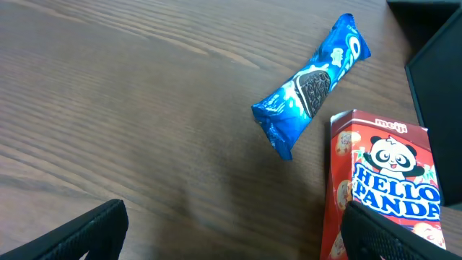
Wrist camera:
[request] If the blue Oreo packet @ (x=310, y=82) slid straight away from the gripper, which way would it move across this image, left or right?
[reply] Right
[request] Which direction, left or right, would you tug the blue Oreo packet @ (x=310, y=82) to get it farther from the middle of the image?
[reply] Right
